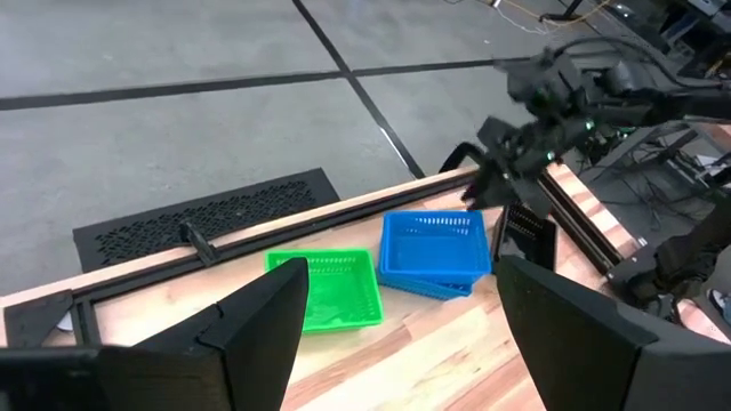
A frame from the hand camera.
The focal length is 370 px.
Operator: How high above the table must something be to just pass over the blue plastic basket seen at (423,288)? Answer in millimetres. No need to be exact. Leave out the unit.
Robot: 59
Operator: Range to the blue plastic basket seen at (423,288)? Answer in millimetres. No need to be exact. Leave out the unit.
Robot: 588
